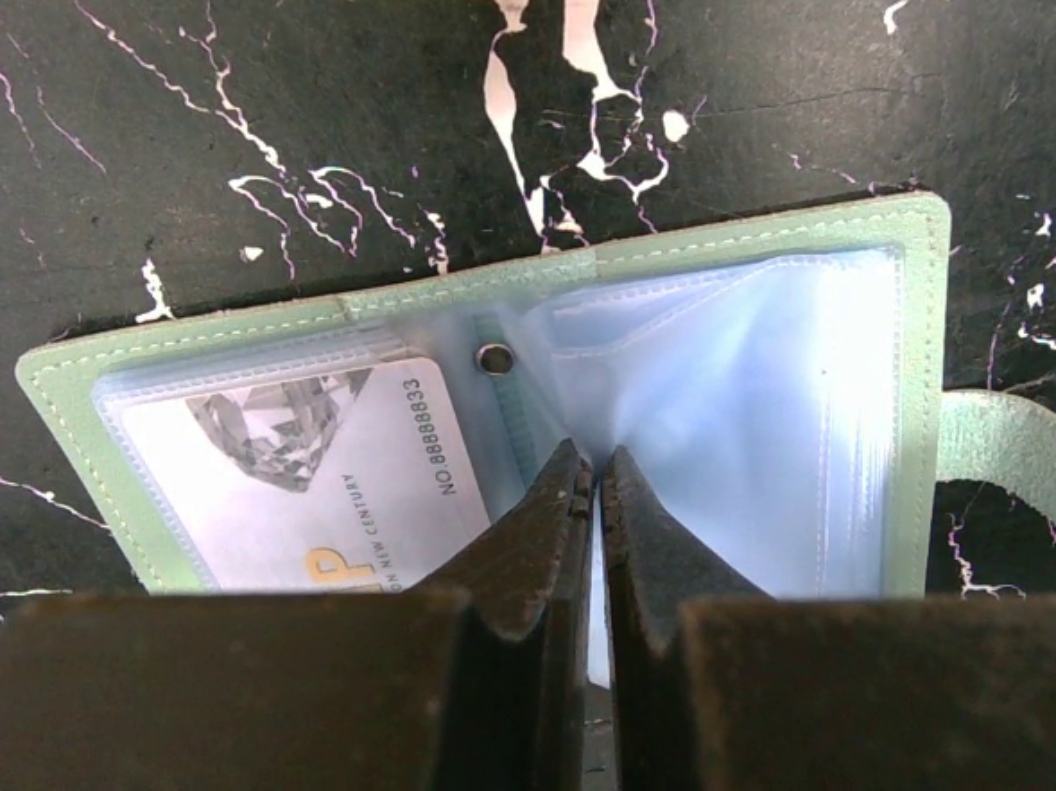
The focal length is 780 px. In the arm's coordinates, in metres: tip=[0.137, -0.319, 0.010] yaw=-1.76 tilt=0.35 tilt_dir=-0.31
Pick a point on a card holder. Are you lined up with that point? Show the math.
Card holder: at (926, 343)
Spot straight below the gripper: (595, 451)
Gap right in the picture ~ 0.058 m
Gap up in the picture ~ 0.025 m
Picture right, in the arm's axes = (cos(yaw), sin(yaw)) = (cos(-1.76), sin(-1.76)) = (-0.188, -0.982)
Picture up, in the arm's axes = (-sin(yaw), cos(yaw)) = (0.982, -0.188)
Move = gap right * picture right + gap up * picture up = 0.058 * (-0.188, -0.982) + 0.025 * (0.982, -0.188) = (0.014, -0.062) m
New position = tip + move = (0.137, -0.319) + (0.014, -0.062) = (0.151, -0.381) m
Distance to move = sqrt(0.014**2 + (-0.062)**2) = 0.064 m
Lined up (within 0.02 m)? 0.064 >= 0.02, so no
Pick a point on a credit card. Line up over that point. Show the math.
Credit card: at (311, 470)
Spot straight below the gripper: (595, 451)
Gap right in the picture ~ -0.054 m
Gap up in the picture ~ 0.000 m
Picture right, in the arm's axes = (cos(yaw), sin(yaw)) = (cos(-1.76), sin(-1.76)) = (-0.188, -0.982)
Picture up, in the arm's axes = (-sin(yaw), cos(yaw)) = (0.982, -0.188)
Move = gap right * picture right + gap up * picture up = -0.054 * (-0.188, -0.982) + 0.000 * (0.982, -0.188) = (0.010, 0.053) m
New position = tip + move = (0.137, -0.319) + (0.010, 0.053) = (0.147, -0.266) m
Distance to move = sqrt(0.010**2 + 0.053**2) = 0.054 m
Lined up to begin with (within 0.02 m)? 0.054 >= 0.02, so no
